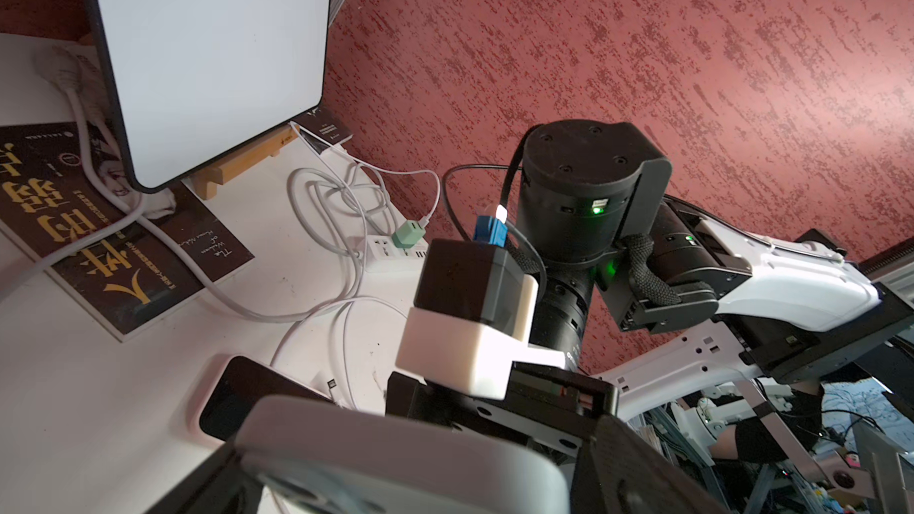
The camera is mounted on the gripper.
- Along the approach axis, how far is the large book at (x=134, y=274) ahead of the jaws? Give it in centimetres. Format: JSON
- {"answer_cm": 19.8}
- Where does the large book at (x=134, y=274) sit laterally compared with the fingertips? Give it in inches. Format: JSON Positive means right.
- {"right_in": -10.6}
